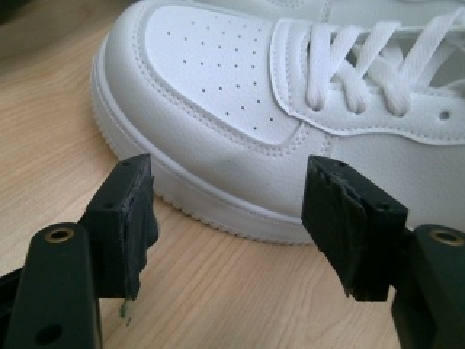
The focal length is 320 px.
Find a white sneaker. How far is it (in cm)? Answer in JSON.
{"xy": [220, 98], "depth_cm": 12.7}
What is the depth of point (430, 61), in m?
0.126
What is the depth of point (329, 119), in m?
0.125
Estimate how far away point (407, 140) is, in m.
0.124
